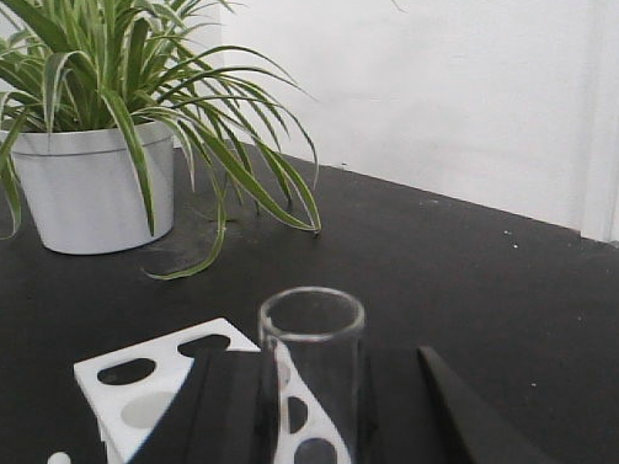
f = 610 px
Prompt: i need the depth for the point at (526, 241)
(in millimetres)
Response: 619 mm.

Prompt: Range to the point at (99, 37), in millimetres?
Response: 531 mm.

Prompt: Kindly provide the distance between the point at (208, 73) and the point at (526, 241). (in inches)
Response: 14.3 in.

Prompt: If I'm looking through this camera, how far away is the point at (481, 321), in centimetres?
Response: 47.0 cm.

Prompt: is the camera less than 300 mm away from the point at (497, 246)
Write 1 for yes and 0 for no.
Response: 0

